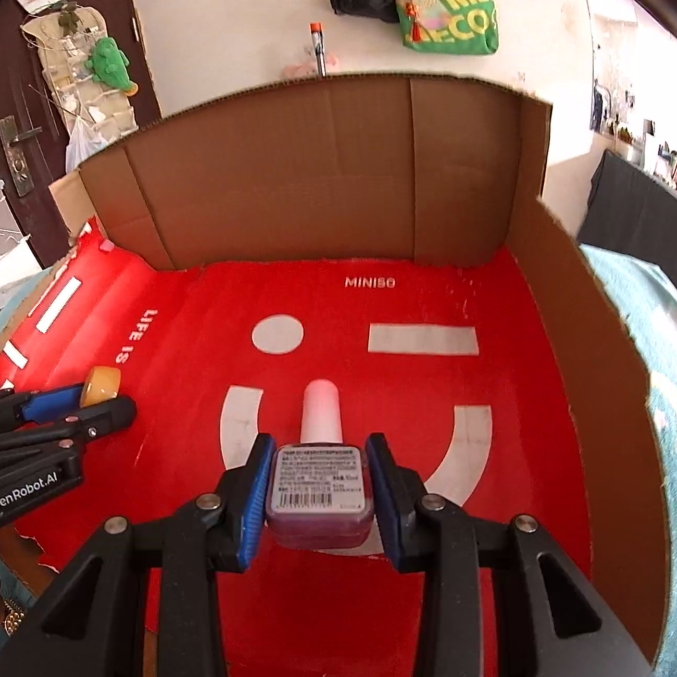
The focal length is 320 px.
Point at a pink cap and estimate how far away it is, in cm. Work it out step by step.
Pixel: (322, 412)
Edges: (302, 411), (340, 411)
Apparent size = 340 - 302 = 38 px
Physical size ~ 1.6 cm
Distance = focal length * physical size / apparent size = 320 * 1.6 / 38 = 13.5 cm
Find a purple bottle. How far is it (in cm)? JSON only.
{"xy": [321, 490], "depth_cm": 9.0}
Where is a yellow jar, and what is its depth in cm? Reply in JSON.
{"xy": [102, 385], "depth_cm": 16.0}
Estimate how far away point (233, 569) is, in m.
0.061
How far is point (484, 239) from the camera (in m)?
0.191
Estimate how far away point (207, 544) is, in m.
0.062
